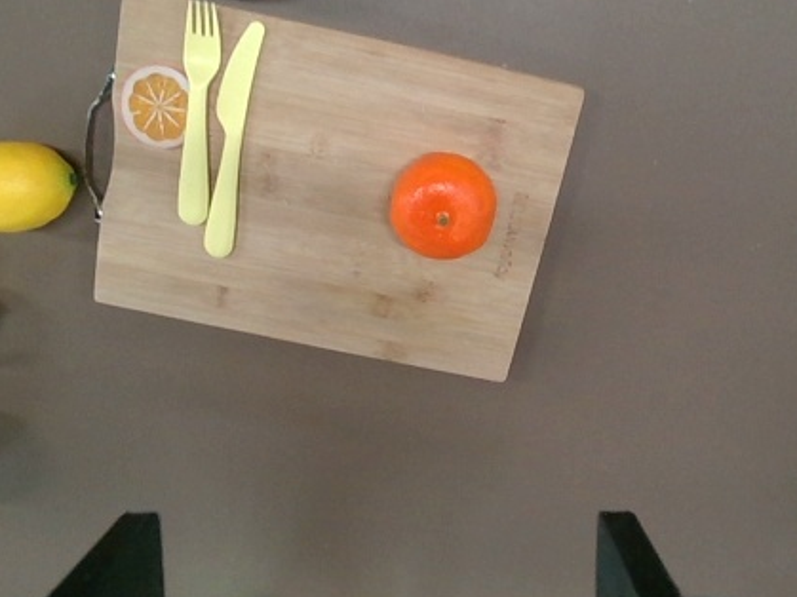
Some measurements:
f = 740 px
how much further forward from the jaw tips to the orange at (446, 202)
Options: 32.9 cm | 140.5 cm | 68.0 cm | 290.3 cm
32.9 cm
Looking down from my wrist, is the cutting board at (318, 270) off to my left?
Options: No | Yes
Yes
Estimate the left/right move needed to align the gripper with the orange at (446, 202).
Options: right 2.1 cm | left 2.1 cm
right 2.1 cm
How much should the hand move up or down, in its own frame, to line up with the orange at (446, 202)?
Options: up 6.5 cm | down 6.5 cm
up 6.5 cm
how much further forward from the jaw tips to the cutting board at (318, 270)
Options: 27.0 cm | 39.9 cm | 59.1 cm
39.9 cm
